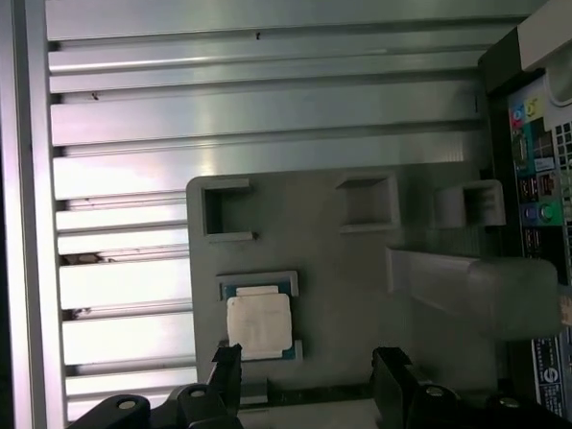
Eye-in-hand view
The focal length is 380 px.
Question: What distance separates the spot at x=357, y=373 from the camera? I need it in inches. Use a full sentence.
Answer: Looking through the camera, the spot at x=357, y=373 is about 10.7 in away.

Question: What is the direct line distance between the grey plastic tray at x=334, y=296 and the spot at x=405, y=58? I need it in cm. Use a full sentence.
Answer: The distance from the grey plastic tray at x=334, y=296 to the spot at x=405, y=58 is 18.7 cm.

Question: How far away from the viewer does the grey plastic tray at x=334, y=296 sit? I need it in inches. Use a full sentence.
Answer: In camera coordinates, the grey plastic tray at x=334, y=296 has a depth of 10.7 in.

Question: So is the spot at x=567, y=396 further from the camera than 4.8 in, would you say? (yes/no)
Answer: Yes.

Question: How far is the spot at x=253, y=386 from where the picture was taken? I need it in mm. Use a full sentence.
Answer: From where the picture was taken, the spot at x=253, y=386 is about 261 mm away.

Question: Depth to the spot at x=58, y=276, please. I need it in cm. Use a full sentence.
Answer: The camera is separated from the spot at x=58, y=276 by 27.2 cm.

